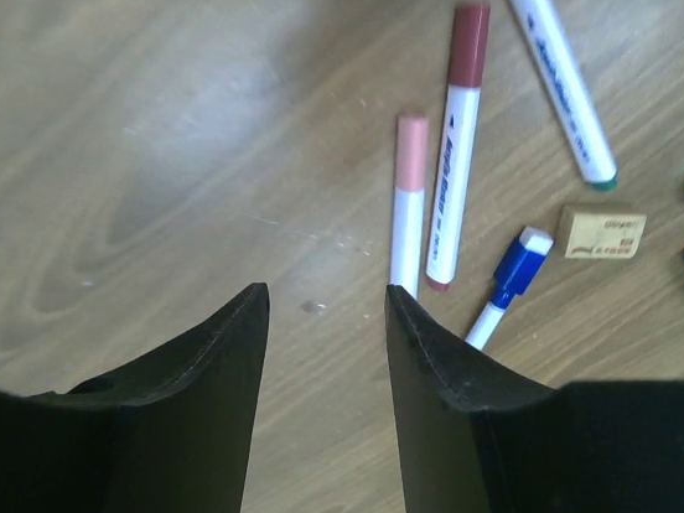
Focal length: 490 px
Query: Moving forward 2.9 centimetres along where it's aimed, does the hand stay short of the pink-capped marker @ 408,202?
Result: yes
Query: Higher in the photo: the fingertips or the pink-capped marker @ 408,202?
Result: the pink-capped marker @ 408,202
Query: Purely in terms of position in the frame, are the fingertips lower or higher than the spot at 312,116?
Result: lower
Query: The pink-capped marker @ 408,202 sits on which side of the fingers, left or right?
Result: right
